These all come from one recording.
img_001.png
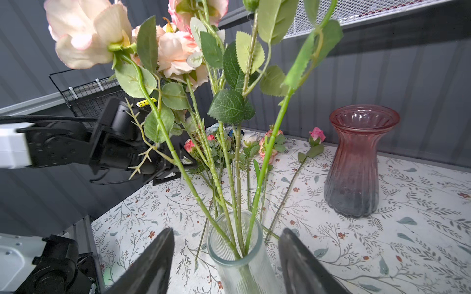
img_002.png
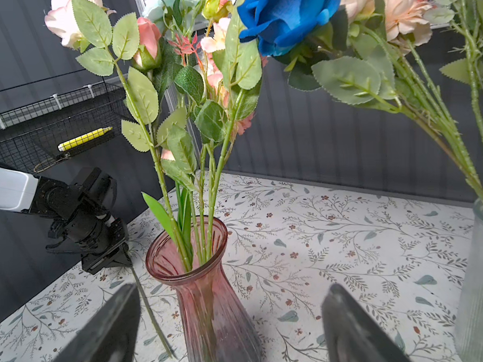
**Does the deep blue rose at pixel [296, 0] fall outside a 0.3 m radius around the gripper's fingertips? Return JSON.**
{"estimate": false}

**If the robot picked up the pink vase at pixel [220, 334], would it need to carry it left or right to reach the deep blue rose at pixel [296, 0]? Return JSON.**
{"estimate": "right"}

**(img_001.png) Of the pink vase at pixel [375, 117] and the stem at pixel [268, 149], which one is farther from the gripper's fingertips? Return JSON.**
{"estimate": "pink vase"}

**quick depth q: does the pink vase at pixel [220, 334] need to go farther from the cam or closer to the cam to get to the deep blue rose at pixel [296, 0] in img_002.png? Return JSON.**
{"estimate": "closer"}

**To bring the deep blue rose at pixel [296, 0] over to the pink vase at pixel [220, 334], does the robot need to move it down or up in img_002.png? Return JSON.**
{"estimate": "down"}

